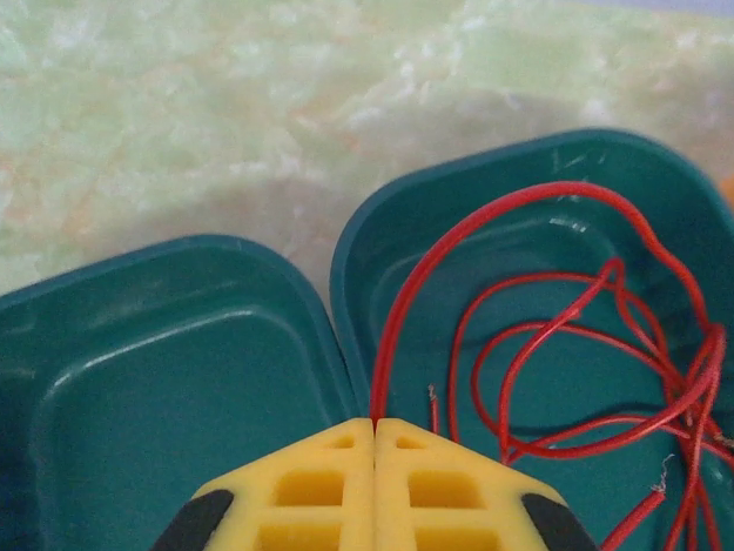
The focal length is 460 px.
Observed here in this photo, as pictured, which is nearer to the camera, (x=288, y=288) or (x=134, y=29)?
(x=288, y=288)

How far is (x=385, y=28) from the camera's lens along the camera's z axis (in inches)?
11.44

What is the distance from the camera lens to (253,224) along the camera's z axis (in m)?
0.253

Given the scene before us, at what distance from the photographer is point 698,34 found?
287 millimetres

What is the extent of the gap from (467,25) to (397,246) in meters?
0.170

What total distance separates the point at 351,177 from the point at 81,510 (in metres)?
0.208

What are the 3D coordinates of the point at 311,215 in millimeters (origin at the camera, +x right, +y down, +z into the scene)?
(-30, -33, 254)

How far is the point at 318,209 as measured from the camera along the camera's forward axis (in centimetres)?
25.5

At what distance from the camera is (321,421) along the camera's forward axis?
0.717ft

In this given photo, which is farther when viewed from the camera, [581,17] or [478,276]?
[581,17]

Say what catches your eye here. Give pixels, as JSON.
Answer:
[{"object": "thin red wire cables", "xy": [698, 384]}]

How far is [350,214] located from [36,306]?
14.8 centimetres

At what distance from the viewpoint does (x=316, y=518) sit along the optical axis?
5.9 centimetres

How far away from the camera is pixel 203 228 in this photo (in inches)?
9.94

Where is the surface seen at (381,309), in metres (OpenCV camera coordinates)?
(0.007, 0.017, 0.228)

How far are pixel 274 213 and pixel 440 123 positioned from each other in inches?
4.34

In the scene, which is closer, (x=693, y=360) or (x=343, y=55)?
(x=693, y=360)

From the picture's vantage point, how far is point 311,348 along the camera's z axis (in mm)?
226
